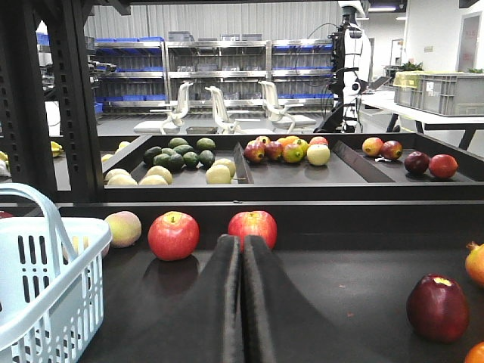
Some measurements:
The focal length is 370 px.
The basket at (51,294) closer than 190 millimetres to the fingertips?
no
